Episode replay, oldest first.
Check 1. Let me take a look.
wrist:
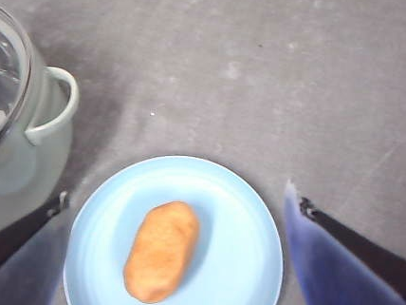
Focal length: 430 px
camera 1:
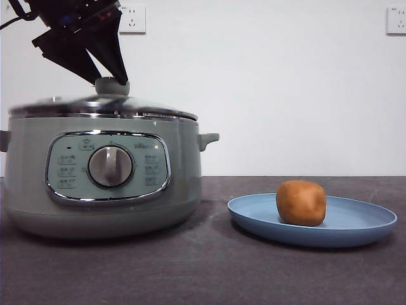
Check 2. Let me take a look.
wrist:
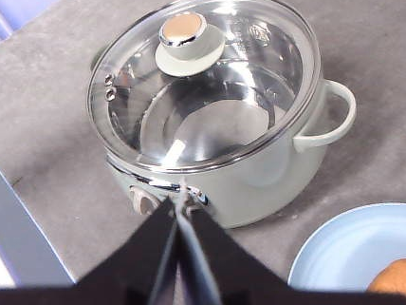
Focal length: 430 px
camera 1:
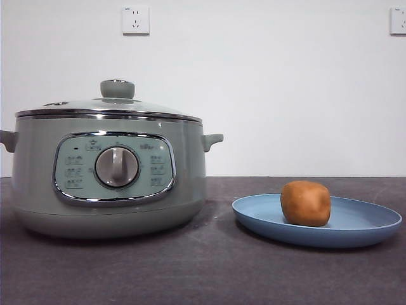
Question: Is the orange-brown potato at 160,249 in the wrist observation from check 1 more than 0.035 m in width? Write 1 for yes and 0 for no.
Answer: 1

